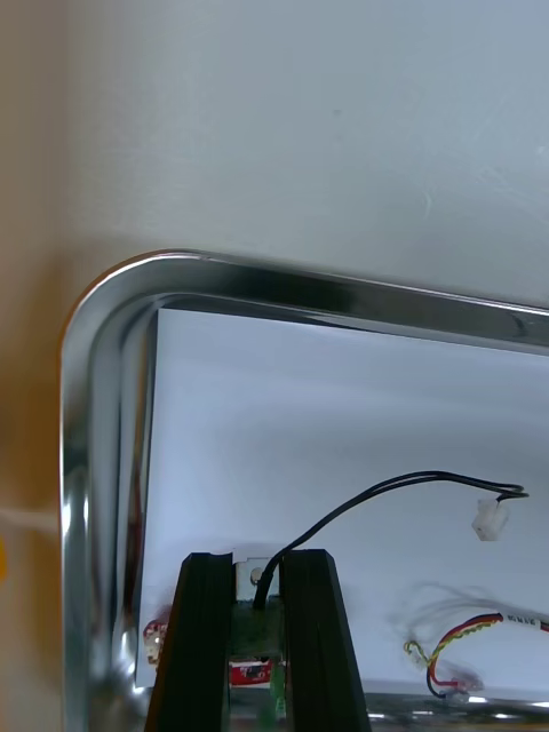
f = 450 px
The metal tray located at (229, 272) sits 5.0 inches from the camera.
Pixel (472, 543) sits 8.2 inches from the camera.
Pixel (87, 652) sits 7.4 inches from the camera.
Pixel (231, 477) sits 7.4 inches from the camera.
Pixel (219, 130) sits 5.6 inches from the camera.
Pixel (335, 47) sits 5.3 inches from the camera.
